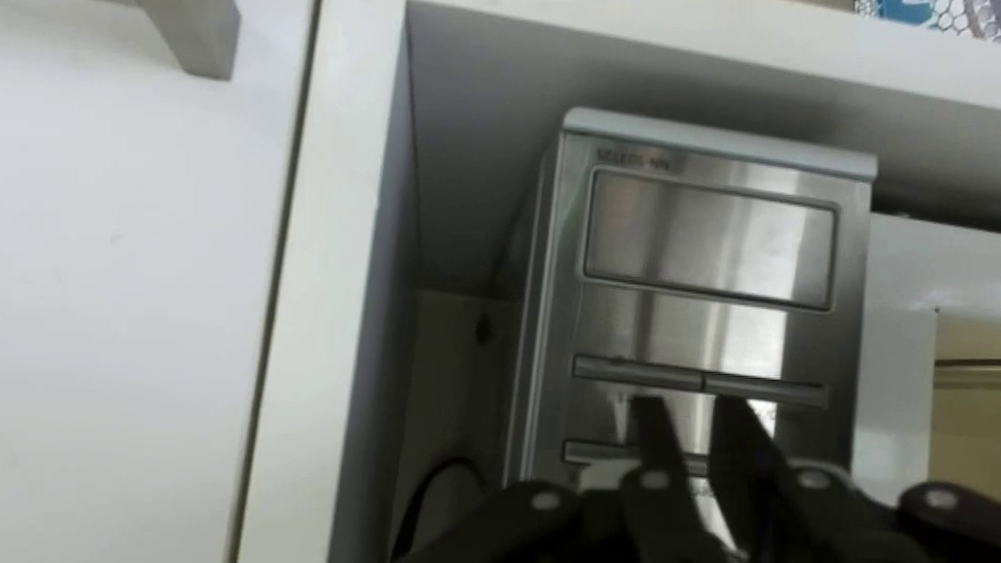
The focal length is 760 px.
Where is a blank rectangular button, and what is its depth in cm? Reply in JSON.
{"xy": [611, 370], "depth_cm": 18.8}
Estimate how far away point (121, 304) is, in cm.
16.5
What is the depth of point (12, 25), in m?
0.165
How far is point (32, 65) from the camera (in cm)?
16.5
